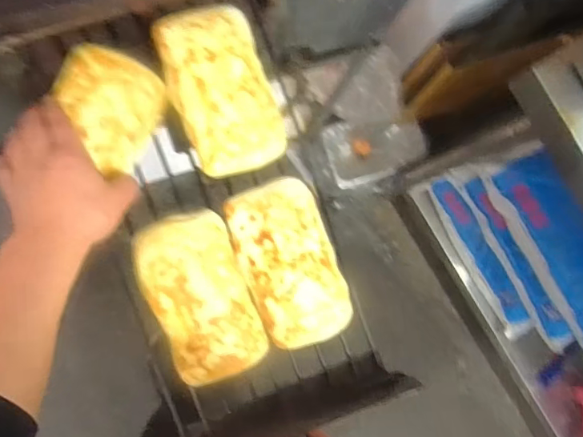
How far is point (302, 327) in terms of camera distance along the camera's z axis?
1.644 feet

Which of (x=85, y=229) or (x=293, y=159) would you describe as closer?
(x=85, y=229)

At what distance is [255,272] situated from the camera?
49.8cm

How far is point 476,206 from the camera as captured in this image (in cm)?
106.5

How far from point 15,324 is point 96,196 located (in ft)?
0.415

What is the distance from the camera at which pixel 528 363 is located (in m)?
1.201

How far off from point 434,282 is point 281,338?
1072mm

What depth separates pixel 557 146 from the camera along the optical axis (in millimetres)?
662

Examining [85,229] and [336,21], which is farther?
[336,21]

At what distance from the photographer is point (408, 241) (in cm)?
146.2

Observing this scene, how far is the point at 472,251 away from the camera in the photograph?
1.192 metres

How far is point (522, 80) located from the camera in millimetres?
665

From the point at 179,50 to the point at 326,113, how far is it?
0.644 meters

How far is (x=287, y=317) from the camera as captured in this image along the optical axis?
1.644ft

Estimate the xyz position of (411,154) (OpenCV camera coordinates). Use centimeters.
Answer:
(31.2, -16.7, 129.2)

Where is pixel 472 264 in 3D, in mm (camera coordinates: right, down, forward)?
(451, 117, 1224)

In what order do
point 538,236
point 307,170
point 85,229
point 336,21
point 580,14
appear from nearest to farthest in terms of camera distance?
point 85,229 → point 336,21 → point 580,14 → point 538,236 → point 307,170

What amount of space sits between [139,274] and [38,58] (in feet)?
0.825

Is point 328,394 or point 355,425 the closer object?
point 328,394

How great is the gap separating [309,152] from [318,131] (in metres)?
0.064

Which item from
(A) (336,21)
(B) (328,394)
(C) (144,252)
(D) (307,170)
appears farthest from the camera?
(D) (307,170)

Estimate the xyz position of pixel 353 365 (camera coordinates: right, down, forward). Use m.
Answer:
(0.070, 0.167, 0.543)
